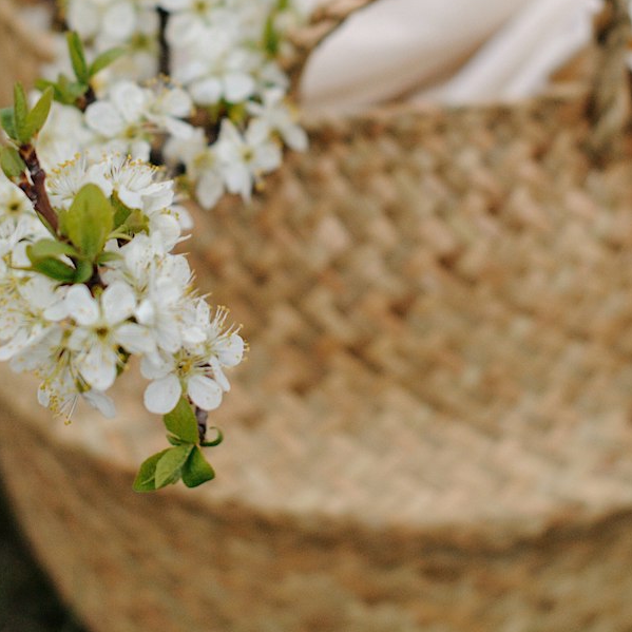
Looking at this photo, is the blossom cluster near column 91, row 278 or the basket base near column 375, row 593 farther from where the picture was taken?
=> The basket base.
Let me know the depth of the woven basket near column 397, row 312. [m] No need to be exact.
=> Approximately 0.84 metres.
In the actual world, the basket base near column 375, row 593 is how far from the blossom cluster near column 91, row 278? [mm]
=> Approximately 297 millimetres.
